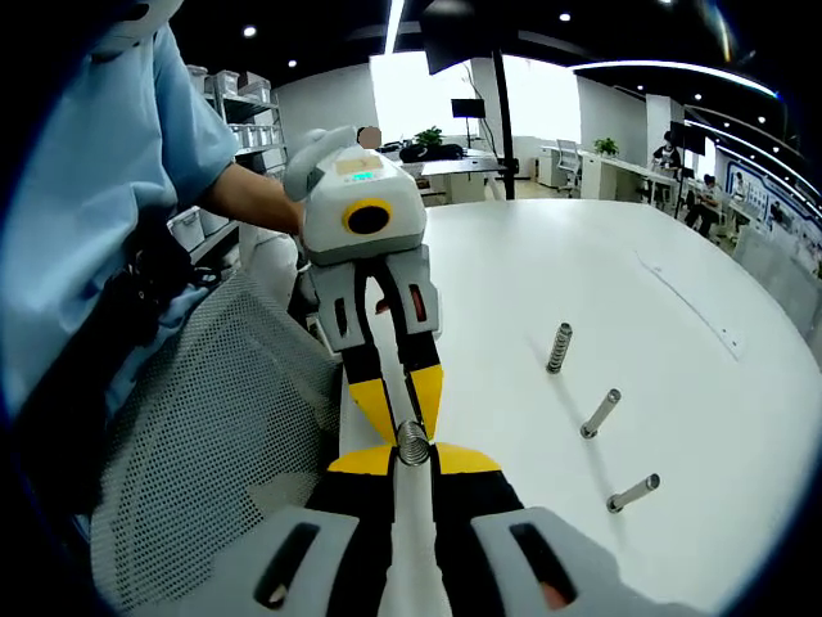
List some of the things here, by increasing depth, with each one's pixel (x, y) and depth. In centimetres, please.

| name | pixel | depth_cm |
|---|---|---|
| metal bolt | [591, 427] | 18.7 |
| white storage bin | [211, 224] | 130.7 |
| white storage bin | [249, 133] | 161.7 |
| white storage bin | [265, 133] | 193.2 |
| green potted plant | [429, 138] | 258.3 |
| green potted plant | [605, 145] | 259.8 |
| white office chair | [569, 161] | 306.9 |
| black monitor | [461, 108] | 312.2 |

